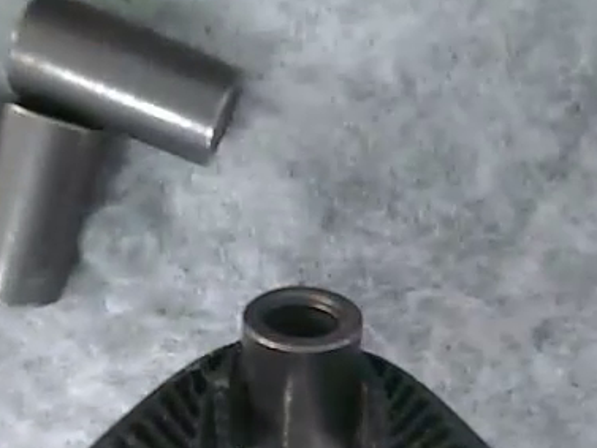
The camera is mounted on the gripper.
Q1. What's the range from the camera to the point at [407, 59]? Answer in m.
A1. Roughly 0.13 meters

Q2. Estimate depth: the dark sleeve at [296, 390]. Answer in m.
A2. Roughly 0.11 meters

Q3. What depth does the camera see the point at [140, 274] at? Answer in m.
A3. Roughly 0.14 meters

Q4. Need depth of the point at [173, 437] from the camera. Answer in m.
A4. Roughly 0.10 meters

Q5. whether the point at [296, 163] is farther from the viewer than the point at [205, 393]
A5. Yes

